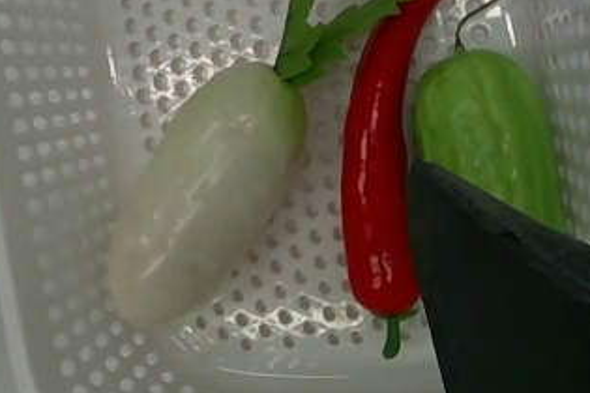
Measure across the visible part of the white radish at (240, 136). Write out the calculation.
Real size: about 14.9 cm
Edges: (129, 320), (310, 23)
Size in the image = sqrt((310 - 129)^2 + (320 - 23)^2) = 348 px
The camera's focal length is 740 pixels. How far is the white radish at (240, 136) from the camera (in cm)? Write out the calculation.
Depth = focal length * real size / size in the image = 740 * 14.9 / 348 = 31.7 cm
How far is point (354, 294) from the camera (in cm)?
30.9
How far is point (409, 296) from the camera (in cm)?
29.9
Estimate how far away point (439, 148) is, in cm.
27.9
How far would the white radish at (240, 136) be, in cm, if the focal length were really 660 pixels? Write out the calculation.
Depth = focal length * real size / size in the image = 660 * 14.9 / 348 = 28.3 cm
